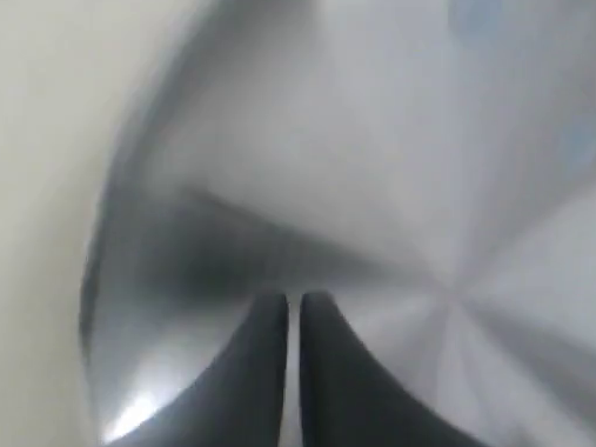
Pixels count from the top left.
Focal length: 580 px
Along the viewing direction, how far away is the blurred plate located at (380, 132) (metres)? 0.154 metres.
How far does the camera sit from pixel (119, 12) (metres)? 0.141 metres.
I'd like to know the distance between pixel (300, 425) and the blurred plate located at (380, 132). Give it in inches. 3.2 inches.
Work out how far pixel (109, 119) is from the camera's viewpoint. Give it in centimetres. 14.4 centimetres.
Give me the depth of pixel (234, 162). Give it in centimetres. 14.7 centimetres.
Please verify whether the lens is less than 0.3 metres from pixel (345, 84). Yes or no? Yes.
